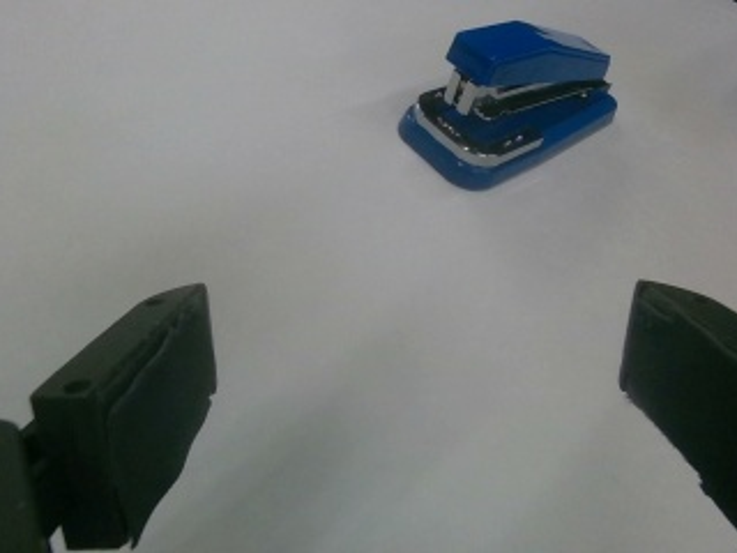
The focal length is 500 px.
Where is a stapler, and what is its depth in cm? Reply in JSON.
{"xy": [521, 102], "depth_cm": 23.9}
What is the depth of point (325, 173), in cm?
22.1
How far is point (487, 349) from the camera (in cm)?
18.0
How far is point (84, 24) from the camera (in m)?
0.257
